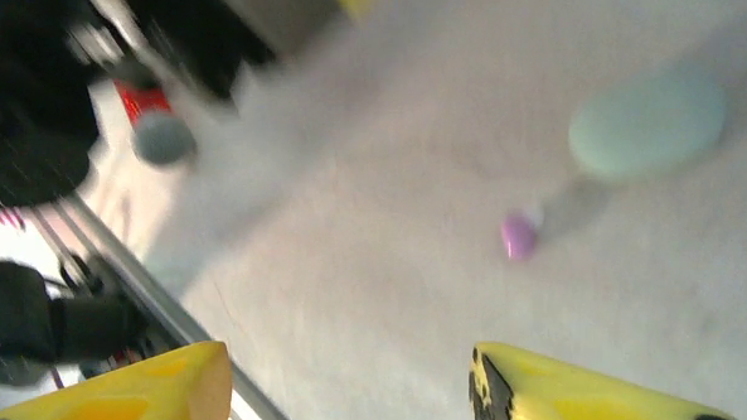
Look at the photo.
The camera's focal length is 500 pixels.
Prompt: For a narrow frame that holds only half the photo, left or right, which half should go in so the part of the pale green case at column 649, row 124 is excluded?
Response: Left

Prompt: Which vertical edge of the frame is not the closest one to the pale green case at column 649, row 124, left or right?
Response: Left

